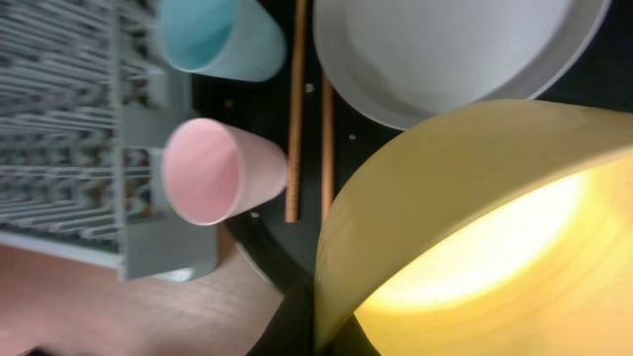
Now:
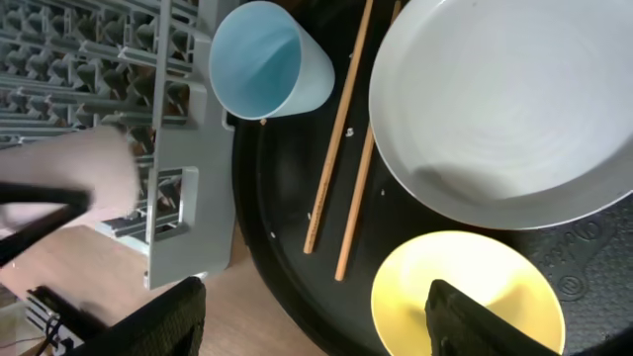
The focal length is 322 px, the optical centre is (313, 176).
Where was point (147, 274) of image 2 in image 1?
[124, 264]
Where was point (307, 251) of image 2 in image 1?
[290, 220]
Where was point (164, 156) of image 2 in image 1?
[127, 135]
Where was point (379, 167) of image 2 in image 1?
[343, 112]
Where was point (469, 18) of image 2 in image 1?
out of view
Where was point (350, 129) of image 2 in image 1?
[309, 84]
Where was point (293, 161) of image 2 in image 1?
[262, 133]
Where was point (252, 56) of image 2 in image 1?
[199, 26]
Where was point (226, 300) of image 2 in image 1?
[221, 303]
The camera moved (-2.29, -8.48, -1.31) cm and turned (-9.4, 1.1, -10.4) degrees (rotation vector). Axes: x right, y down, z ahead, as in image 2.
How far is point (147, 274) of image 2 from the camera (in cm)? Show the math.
Match in image 1: (124, 264)
Lens distortion: small
Without the rotation = (124, 264) rotated by (9.4, -1.1, 10.4) degrees = (112, 175)
Parallax in y = 175 - 274 = -99 px
Pixels from centre = 175 - 176 = -1 px
Depth = (focal length * move down - pixels from centre * move ahead) / parallax = (322 * (-8.48) - (-1) * (-1.31)) / (-99) = (-2730.56 - 1.31) / (-99) = -2731.87 / (-99) = 27.6 cm
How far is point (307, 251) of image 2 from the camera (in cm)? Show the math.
Match in image 1: (290, 220)
Lens distortion: small
Without the rotation = (290, 220) rotated by (9.4, -1.1, 10.4) degrees = (281, 162)
Parallax in y = 162 - 251 = -89 px
Pixels from centre = 162 - 176 = -14 px
Depth = (focal length * move down - pixels from centre * move ahead) / parallax = (322 * (-8.48) - (-14) * (-1.31)) / (-89) = (-2730.56 - 18.34) / (-89) = -2748.9 / (-89) = 30.9 cm
